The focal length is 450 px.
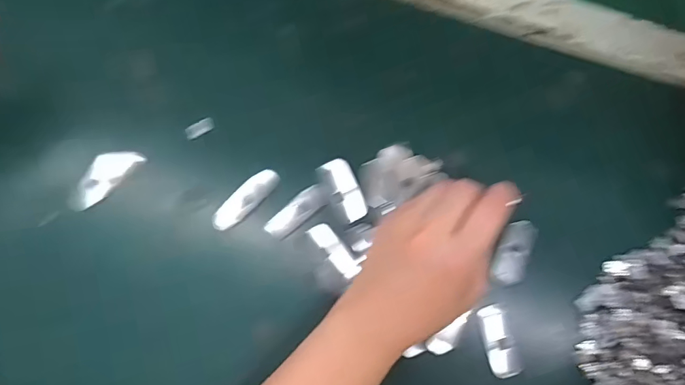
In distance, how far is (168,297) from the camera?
0.333 metres

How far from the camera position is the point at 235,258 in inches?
13.48

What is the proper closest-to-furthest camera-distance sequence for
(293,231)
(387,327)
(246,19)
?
1. (387,327)
2. (293,231)
3. (246,19)

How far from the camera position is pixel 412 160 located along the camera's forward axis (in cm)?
35.9

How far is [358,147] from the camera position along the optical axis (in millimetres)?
380

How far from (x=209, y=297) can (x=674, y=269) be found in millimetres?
346

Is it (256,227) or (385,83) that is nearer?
(256,227)

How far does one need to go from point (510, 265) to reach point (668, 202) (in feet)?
0.456

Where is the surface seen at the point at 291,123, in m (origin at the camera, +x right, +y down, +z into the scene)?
(-0.043, -0.058, 0.381)

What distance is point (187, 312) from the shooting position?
0.332 meters

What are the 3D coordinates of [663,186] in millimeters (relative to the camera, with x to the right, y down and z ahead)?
(253, -5, 358)

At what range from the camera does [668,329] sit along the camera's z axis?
329mm

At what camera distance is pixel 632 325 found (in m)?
0.331

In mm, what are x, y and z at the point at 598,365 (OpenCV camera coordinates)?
(183, 124, 325)

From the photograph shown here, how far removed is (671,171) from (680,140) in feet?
0.084

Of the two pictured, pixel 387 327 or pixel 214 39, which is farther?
pixel 214 39

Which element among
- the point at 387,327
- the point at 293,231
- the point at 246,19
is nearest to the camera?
the point at 387,327

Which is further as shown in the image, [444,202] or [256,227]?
[256,227]

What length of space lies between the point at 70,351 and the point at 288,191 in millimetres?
195

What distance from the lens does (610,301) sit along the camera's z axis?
0.335 meters

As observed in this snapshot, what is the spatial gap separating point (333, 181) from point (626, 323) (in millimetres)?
238

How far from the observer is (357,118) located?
1.252ft

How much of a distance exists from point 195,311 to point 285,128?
16.1 centimetres
